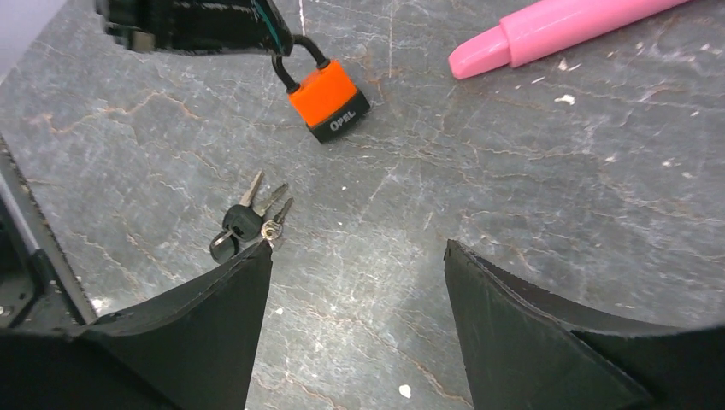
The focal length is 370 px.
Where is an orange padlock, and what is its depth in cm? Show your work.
Pixel: (331, 104)
Opposite edges: (292, 104), (341, 66)
Apparent size = sqrt((341 - 292)^2 + (104 - 66)^2) = 62 px
Real size ≈ 4.2 cm
Depth = focal length * real size / apparent size = 370 * 4.2 / 62 = 25.1 cm
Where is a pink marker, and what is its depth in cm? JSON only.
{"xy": [550, 26], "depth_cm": 21.6}
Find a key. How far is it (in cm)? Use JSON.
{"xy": [273, 225], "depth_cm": 27.4}
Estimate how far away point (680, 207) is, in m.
0.193
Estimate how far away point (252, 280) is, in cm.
12.3
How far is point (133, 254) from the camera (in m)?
0.317
